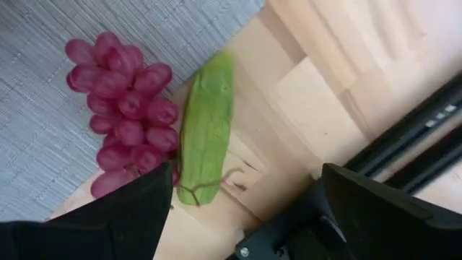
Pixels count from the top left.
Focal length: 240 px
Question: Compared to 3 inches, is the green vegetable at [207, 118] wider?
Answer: No.

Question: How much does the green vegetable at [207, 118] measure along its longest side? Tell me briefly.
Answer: I'd guess 5 inches.

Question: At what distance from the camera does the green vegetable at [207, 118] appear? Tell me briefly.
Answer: 7 inches from the camera.

